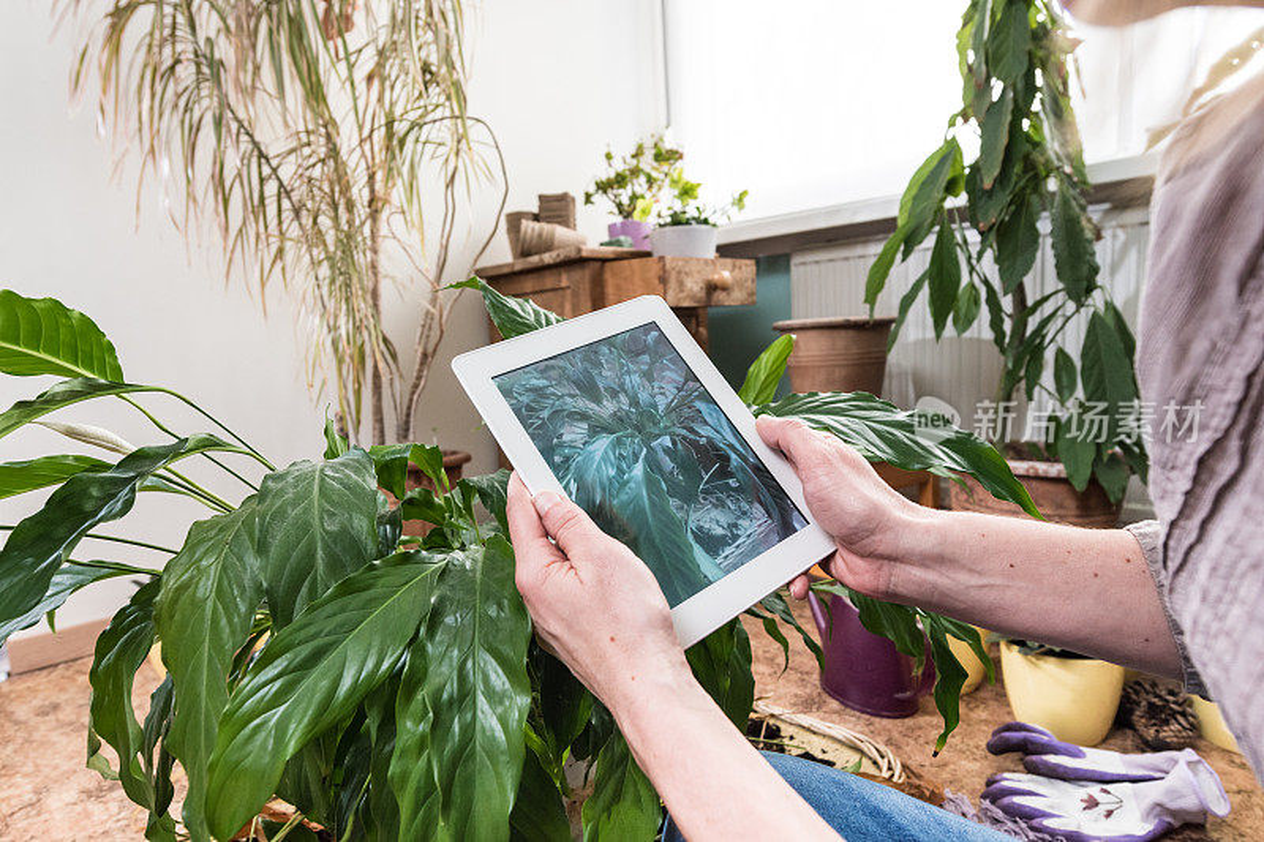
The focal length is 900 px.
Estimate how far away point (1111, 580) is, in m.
0.560
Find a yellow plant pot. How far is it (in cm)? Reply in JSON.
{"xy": [1062, 694], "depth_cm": 104.8}
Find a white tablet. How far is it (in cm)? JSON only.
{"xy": [651, 454], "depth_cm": 54.8}
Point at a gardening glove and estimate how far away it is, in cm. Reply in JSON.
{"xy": [1081, 757], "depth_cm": 98.0}
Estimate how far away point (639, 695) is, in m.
0.443
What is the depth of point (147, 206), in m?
1.434
